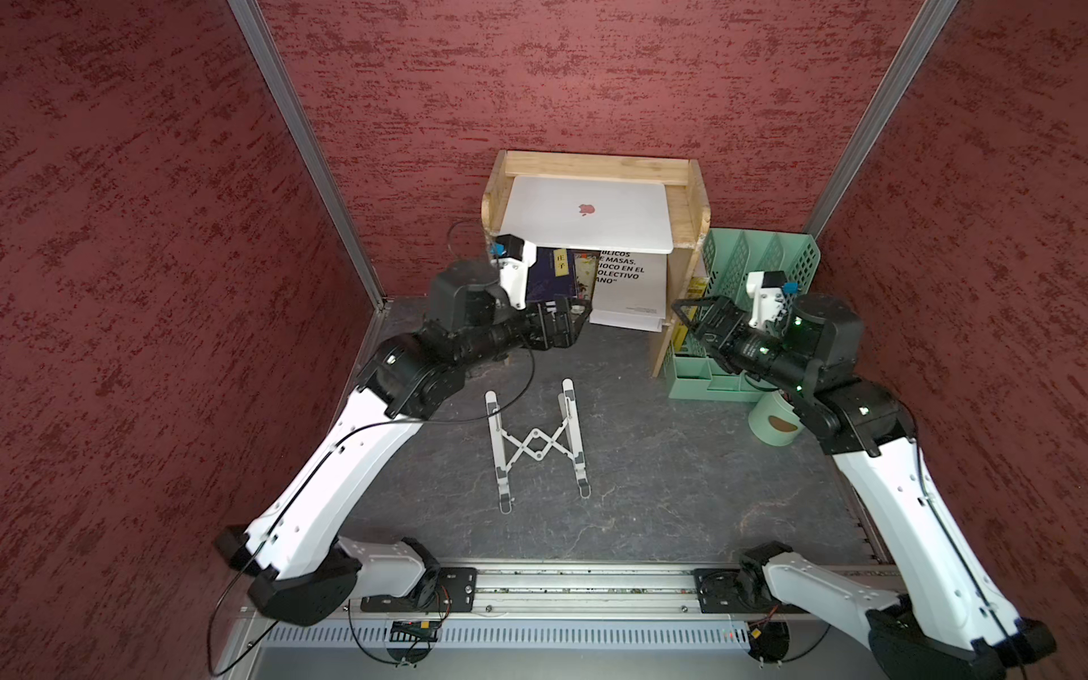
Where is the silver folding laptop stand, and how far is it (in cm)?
(537, 443), 88.0 cm
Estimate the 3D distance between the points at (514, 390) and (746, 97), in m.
0.81
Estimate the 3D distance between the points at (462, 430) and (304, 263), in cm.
51.2
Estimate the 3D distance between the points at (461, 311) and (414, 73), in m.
0.64
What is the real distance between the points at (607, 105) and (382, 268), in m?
0.75
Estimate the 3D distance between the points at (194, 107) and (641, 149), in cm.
80.0
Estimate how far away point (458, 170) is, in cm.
95.4
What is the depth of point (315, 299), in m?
0.94
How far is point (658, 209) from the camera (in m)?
0.77
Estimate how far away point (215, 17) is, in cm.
66.7
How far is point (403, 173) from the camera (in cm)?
96.1
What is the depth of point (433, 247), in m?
1.12
